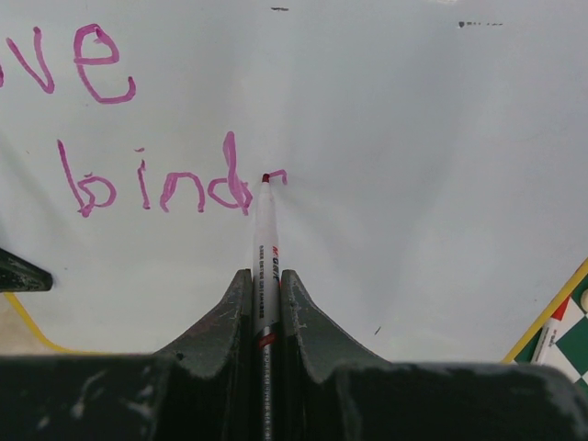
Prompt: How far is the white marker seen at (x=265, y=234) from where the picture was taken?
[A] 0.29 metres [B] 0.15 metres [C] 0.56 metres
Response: [B] 0.15 metres

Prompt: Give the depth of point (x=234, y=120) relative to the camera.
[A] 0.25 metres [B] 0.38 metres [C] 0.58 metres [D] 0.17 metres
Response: [D] 0.17 metres

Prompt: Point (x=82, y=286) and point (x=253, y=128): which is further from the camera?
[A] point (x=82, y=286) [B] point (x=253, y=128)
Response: [A] point (x=82, y=286)

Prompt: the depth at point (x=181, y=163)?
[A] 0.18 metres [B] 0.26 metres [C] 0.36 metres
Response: [A] 0.18 metres

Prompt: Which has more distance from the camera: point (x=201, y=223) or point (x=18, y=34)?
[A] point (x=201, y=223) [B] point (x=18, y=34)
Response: [A] point (x=201, y=223)

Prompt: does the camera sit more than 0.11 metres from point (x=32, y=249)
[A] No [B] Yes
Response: [B] Yes

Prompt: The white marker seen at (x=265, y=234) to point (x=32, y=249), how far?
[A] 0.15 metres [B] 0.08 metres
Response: [A] 0.15 metres

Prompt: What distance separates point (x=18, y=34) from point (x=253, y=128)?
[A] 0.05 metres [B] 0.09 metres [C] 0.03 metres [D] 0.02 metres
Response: [B] 0.09 metres

